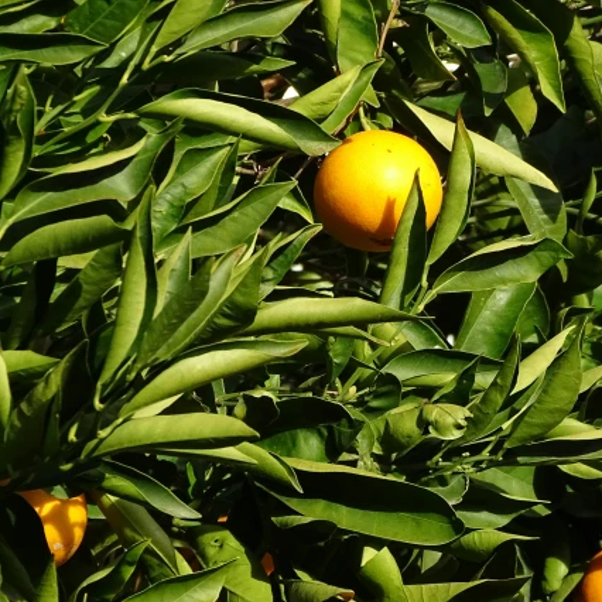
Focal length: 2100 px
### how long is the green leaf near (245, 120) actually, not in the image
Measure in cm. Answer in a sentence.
Taking its longest dimension, the green leaf near (245, 120) measures about 10.0 cm.

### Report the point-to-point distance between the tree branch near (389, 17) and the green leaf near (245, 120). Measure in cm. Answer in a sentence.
The 3D distance between the tree branch near (389, 17) and the green leaf near (245, 120) comes to 20.0 cm.

